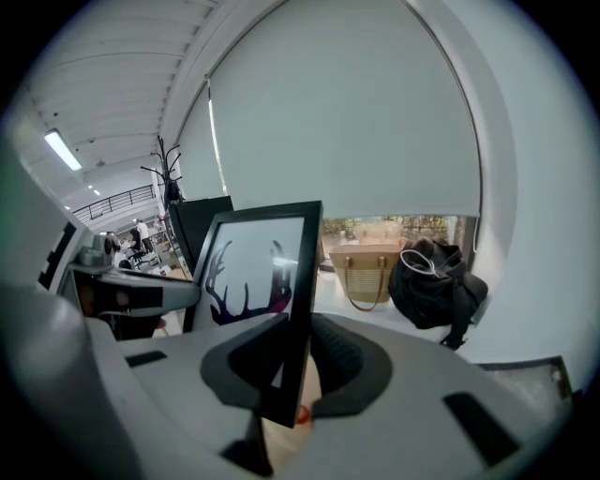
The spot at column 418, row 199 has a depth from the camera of 468 millimeters.
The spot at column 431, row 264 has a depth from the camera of 387 millimeters.
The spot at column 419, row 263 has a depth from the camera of 393 millimeters.
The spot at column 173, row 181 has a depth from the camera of 884 millimeters.
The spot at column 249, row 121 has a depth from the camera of 803 millimeters.
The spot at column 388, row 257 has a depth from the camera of 515 millimeters.
